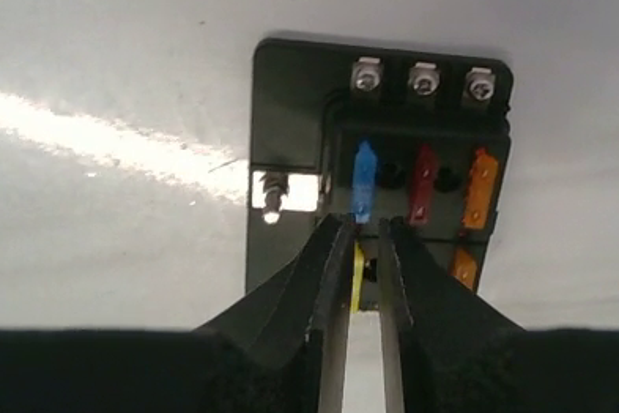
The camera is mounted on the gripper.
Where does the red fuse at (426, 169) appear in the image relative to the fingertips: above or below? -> above
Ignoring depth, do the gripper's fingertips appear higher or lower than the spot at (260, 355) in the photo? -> higher
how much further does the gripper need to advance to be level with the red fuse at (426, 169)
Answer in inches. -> 0.6
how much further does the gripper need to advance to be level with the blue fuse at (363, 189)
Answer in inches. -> 0.5
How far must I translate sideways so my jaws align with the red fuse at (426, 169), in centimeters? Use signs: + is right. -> 1.8
